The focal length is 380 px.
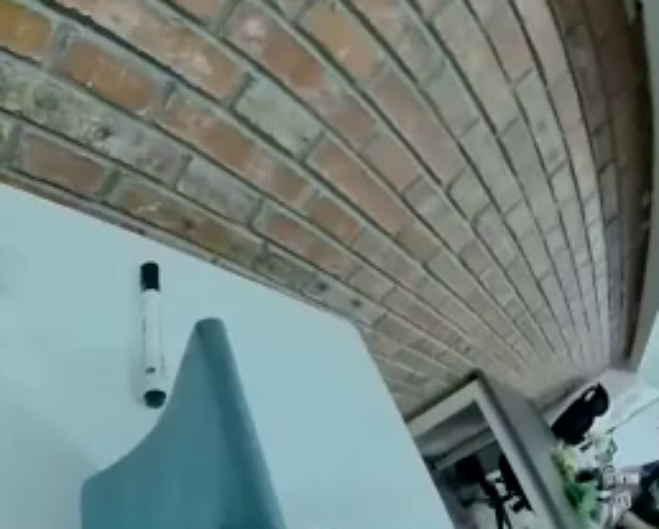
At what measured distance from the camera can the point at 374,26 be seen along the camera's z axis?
43.9cm

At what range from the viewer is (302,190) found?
0.56 m

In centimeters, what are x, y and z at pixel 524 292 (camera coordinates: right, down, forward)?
(54.7, 6.4, 105.1)

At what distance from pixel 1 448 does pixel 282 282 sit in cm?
53.5

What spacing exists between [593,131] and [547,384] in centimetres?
172.0

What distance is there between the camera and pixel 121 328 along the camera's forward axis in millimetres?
263

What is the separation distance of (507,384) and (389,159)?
4.777 ft

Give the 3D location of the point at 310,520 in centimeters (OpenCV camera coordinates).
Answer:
(-1.0, 20.3, 26.5)

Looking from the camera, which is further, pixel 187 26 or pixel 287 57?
pixel 287 57

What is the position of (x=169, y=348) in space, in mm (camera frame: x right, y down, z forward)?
(-128, 65, 287)

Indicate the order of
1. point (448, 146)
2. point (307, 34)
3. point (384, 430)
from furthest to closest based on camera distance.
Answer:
point (448, 146)
point (384, 430)
point (307, 34)

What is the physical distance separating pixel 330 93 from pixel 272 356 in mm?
325

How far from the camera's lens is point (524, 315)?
1167mm

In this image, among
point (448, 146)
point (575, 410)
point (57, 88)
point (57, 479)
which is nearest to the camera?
point (57, 479)

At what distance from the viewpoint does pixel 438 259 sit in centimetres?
79.3

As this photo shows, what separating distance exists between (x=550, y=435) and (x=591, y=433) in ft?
2.95

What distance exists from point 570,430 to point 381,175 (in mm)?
2466

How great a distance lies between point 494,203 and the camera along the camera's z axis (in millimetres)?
740

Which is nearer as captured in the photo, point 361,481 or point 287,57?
point 361,481

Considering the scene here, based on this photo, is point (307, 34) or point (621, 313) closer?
point (307, 34)

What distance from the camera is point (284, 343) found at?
43.1 centimetres

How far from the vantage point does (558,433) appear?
7.392 feet

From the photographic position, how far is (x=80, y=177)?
0.40m
